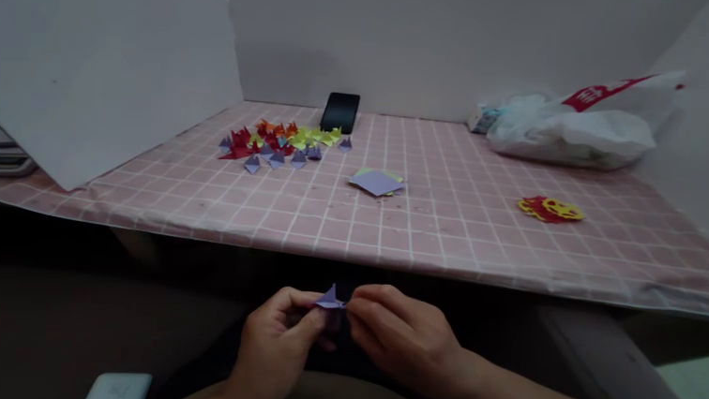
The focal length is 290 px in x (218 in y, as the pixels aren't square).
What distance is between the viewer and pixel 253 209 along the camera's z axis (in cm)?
40.2

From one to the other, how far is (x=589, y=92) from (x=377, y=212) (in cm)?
56.0

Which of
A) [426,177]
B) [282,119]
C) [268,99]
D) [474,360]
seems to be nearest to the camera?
[474,360]

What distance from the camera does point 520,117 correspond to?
2.310 feet

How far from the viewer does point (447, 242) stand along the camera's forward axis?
0.41m

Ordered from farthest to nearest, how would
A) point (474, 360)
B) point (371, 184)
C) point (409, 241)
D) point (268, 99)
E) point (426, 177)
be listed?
1. point (268, 99)
2. point (426, 177)
3. point (371, 184)
4. point (409, 241)
5. point (474, 360)

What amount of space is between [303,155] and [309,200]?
0.523ft

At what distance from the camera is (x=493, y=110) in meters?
0.75

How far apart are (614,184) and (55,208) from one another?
3.082ft

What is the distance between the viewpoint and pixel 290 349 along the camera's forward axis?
0.722 feet

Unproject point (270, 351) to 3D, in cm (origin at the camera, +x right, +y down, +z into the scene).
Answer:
(-6.7, 16.1, 21.7)

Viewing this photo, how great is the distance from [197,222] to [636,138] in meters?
0.75

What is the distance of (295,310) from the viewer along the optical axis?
0.27 m

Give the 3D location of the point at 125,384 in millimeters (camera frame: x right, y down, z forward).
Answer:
(-317, 342, 347)

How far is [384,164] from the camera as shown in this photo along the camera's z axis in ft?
1.89

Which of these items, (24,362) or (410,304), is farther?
(24,362)

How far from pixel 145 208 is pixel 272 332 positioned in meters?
0.30

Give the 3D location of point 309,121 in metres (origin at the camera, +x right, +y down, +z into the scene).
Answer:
(-0.112, -0.247, 0.704)

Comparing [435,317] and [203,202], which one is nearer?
[435,317]

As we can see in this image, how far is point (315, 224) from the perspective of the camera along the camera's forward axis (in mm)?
394

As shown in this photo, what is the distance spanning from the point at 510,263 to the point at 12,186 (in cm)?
69.0

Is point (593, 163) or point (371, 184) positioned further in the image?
point (593, 163)

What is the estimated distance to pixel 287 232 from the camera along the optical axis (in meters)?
0.37
